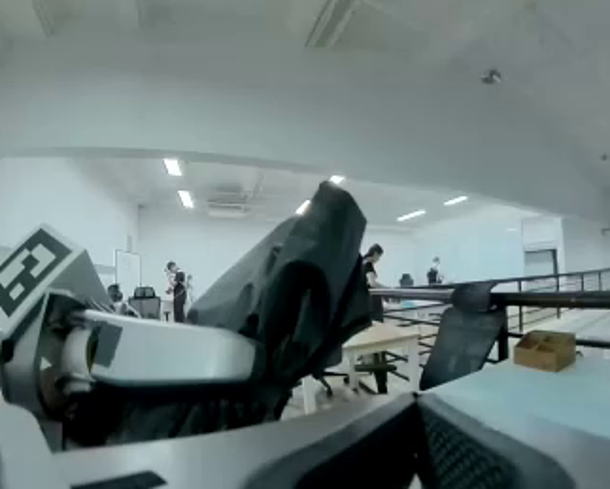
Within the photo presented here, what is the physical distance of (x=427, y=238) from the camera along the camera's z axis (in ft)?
17.977

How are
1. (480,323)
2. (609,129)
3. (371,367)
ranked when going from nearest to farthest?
(480,323) < (371,367) < (609,129)

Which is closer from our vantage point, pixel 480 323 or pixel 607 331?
pixel 480 323

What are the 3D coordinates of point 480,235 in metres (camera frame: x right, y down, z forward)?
(3.388, -0.214, 4.845)

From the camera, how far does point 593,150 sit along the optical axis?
2853mm

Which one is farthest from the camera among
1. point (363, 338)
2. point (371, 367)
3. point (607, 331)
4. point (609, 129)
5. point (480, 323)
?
point (607, 331)

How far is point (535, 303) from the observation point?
3.369 feet

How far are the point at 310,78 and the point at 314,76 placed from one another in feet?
0.144

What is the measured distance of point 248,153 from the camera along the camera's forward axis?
248.9 centimetres

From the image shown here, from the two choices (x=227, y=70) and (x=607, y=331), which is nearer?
(x=227, y=70)

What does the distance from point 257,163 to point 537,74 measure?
3.211 meters

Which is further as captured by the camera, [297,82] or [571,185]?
[571,185]

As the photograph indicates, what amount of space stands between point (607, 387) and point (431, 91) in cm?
332.5

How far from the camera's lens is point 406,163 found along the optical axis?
9.211 ft

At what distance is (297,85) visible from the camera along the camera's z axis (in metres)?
2.603

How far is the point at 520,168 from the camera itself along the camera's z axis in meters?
3.087

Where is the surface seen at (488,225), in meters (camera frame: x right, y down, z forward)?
(3.520, -0.410, 4.766)

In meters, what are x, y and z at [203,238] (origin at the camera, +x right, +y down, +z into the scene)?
(-2.100, -0.119, 6.194)

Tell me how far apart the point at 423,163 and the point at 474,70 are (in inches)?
51.42

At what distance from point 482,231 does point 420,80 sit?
3.415 m

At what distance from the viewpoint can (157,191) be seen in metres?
5.957

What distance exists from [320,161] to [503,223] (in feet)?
13.400

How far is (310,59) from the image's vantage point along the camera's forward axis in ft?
8.642
